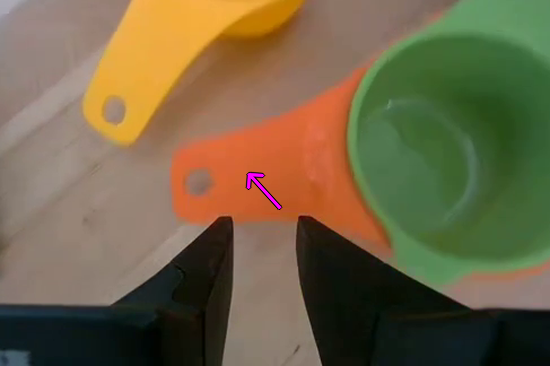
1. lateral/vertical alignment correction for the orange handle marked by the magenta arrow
0.1 in to the left, then 0.4 in up
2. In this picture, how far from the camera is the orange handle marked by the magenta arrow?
4.9 in
